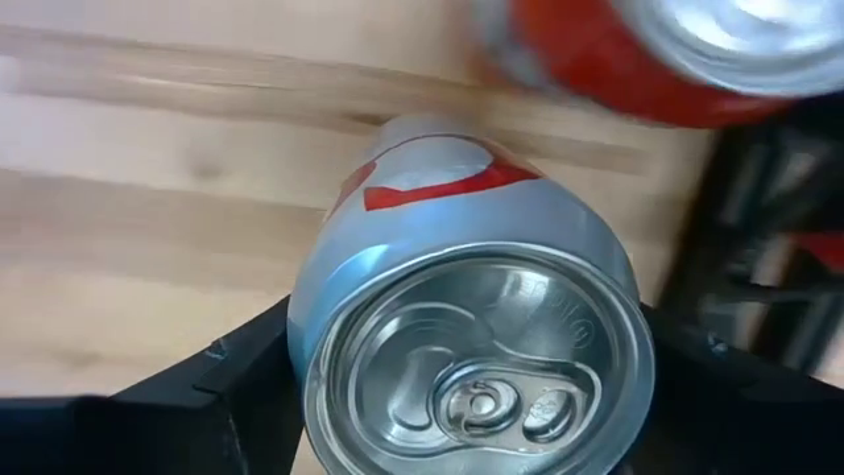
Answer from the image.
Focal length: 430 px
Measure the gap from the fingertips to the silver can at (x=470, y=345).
about 3.7 cm

